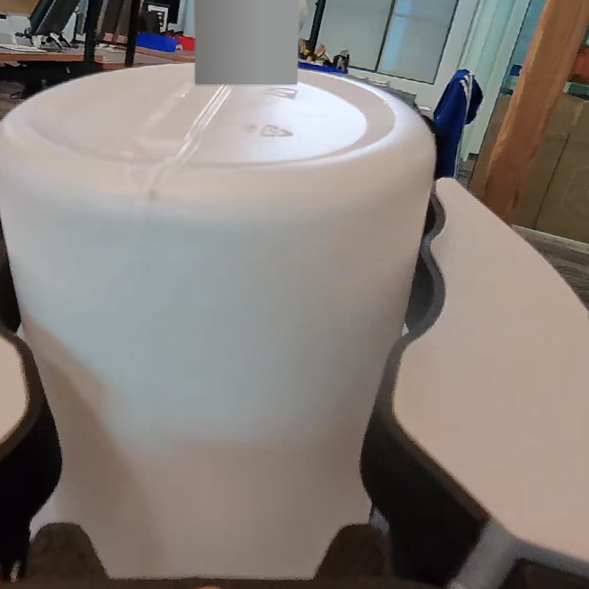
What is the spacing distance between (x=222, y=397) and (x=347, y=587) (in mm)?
36

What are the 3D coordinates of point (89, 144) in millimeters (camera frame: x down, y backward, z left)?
(-22, -77, 30)

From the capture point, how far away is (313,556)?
11.4 centimetres

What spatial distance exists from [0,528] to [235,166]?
0.05m

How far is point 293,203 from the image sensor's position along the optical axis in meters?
0.07

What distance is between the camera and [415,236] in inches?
3.77

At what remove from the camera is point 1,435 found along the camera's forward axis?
0.226ft

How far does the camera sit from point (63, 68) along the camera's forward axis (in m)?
2.82

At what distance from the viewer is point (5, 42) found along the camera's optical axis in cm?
257.9

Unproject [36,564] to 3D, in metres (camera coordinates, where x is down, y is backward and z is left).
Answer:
(0.026, -0.058, 0.026)

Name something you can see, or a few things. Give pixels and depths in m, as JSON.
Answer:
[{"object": "tall white bottle", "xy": [213, 288], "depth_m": 0.077}]

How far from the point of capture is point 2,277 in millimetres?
96

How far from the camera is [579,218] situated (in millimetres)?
4416
